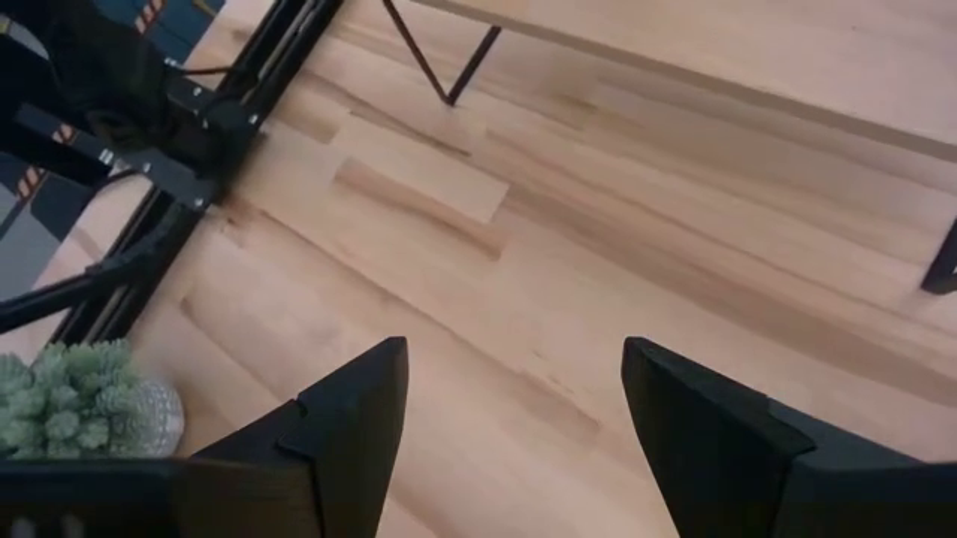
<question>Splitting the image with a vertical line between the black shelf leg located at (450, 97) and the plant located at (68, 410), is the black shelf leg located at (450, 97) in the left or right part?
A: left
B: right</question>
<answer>B</answer>
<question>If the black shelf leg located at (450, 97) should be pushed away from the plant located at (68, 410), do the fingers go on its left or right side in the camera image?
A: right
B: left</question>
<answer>B</answer>
